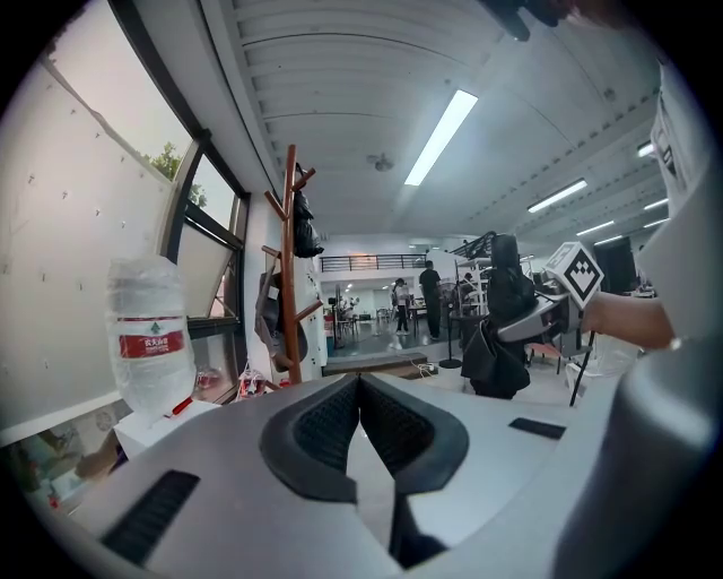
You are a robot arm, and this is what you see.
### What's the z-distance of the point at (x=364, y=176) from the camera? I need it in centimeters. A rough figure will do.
210 centimeters.

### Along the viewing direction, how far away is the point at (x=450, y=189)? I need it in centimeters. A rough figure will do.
236 centimeters.

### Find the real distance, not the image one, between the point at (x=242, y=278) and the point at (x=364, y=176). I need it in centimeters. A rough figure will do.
200 centimeters.

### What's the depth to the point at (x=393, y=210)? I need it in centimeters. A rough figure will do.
303 centimeters.

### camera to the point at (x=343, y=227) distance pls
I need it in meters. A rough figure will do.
3.61 meters.

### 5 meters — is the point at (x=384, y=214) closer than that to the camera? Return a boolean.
True

